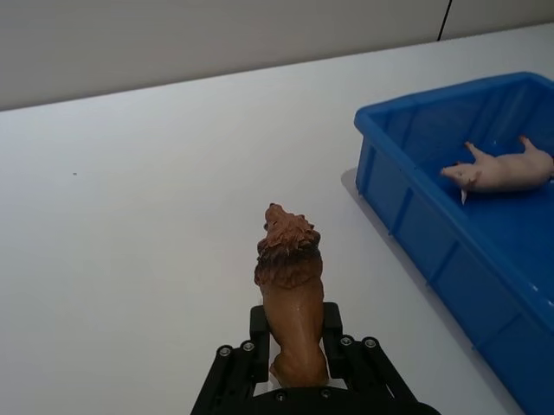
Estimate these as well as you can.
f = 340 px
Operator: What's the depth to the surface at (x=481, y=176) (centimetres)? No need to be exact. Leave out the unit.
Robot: 27
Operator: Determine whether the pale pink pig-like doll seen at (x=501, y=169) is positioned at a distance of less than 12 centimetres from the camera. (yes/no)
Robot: no
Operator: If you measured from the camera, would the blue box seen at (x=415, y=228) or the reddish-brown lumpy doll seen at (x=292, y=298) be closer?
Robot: reddish-brown lumpy doll
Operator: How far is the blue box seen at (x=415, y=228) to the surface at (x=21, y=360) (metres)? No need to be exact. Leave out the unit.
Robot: 0.26
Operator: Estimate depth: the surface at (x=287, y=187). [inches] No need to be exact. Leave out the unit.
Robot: 12
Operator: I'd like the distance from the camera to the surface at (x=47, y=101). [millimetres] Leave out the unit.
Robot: 397
